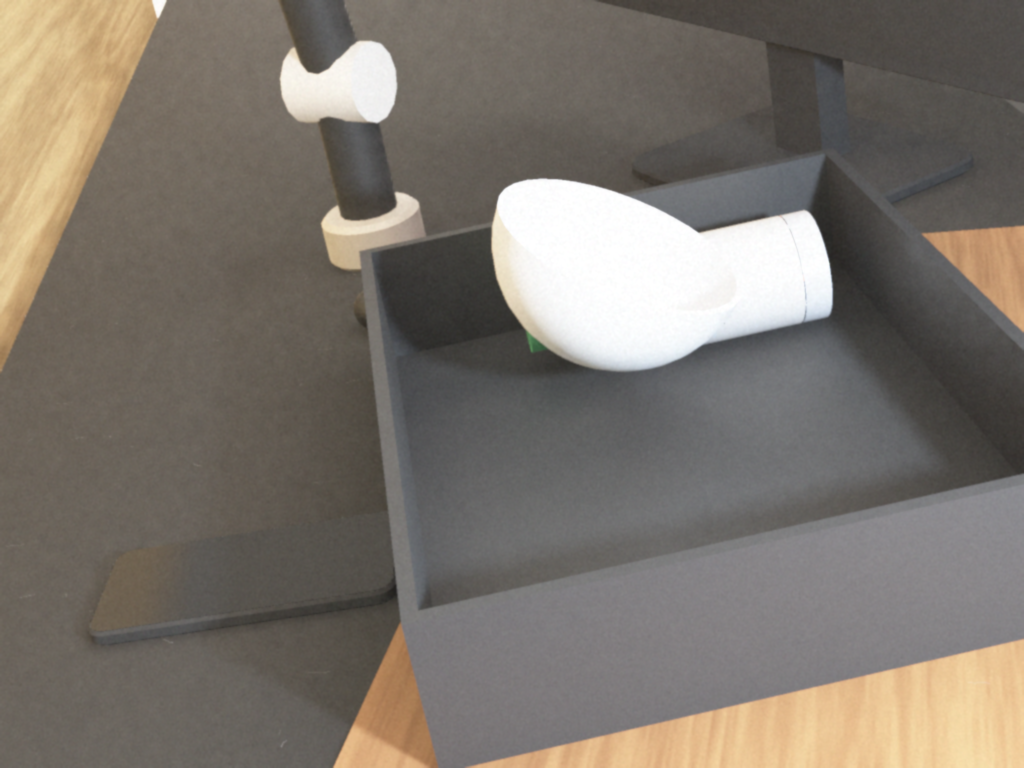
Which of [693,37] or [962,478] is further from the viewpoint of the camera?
[693,37]

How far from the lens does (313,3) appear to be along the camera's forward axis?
104.3 cm

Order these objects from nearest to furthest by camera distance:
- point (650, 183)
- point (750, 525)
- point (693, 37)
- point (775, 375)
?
1. point (750, 525)
2. point (775, 375)
3. point (650, 183)
4. point (693, 37)

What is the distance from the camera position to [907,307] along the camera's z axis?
2.825ft

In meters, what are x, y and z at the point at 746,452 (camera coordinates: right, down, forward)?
(0.121, 0.035, 0.806)

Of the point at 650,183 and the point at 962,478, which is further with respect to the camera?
the point at 650,183

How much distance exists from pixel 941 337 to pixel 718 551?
0.880 ft

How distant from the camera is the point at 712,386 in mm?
875

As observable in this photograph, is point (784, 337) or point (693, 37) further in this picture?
point (693, 37)

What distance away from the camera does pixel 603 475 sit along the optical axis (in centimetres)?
81.1

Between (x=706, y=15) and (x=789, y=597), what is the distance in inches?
26.25

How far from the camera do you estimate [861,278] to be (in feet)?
3.087

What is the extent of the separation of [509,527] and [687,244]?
0.199 metres

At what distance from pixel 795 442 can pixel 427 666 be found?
10.92 inches

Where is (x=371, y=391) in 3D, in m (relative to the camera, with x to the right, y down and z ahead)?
(-0.086, 0.005, 0.956)

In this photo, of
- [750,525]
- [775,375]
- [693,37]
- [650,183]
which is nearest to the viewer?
[750,525]

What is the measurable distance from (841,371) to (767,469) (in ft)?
0.346

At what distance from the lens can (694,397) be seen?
86.7cm

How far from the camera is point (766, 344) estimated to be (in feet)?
2.978

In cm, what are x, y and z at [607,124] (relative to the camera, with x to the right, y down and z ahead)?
(8.1, -22.0, 132.5)

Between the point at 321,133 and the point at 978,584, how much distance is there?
633 mm

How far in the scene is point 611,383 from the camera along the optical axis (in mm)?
899

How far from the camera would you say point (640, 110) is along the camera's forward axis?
134.2 centimetres
